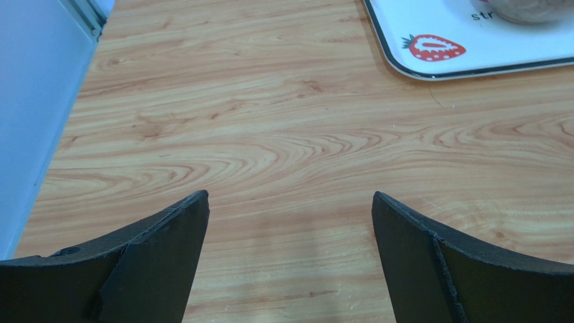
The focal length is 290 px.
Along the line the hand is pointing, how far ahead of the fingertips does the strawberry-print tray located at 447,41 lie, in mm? About 243 millimeters along the axis.
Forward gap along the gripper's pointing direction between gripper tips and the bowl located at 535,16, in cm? Roughly 23.8 centimeters ahead of the tips.
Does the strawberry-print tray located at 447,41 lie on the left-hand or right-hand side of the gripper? That's right.
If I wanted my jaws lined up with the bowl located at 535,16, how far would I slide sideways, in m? My estimate is 0.258 meters right.
